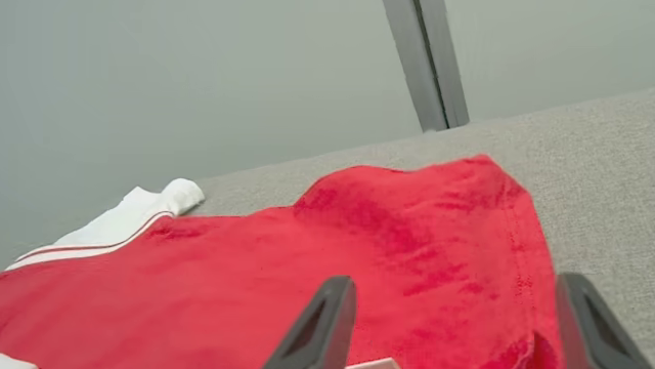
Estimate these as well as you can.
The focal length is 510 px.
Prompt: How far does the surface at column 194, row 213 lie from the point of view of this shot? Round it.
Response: 44 cm.

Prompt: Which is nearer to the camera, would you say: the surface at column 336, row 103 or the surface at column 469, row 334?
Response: The surface at column 469, row 334.

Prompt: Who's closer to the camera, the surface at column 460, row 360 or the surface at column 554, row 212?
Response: The surface at column 460, row 360.

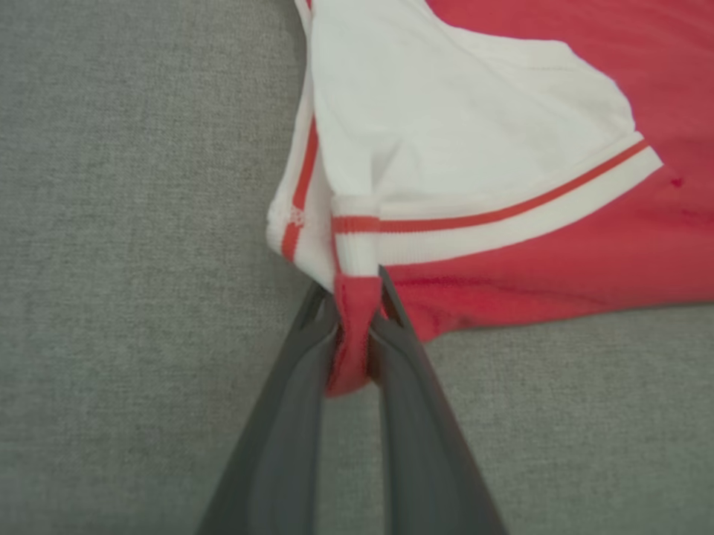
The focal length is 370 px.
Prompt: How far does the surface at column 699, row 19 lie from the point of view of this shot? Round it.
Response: 21 cm.

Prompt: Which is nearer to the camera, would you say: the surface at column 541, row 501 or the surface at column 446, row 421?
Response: The surface at column 446, row 421.

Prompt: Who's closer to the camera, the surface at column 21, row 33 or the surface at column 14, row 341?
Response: The surface at column 14, row 341.

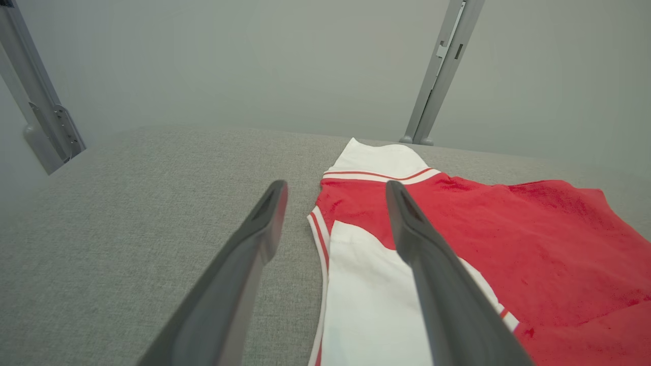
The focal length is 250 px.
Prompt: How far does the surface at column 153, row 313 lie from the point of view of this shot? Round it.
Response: 17 cm.

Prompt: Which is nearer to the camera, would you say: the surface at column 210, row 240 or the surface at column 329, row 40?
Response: The surface at column 210, row 240.

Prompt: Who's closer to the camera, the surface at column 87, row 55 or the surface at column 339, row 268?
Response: The surface at column 339, row 268.

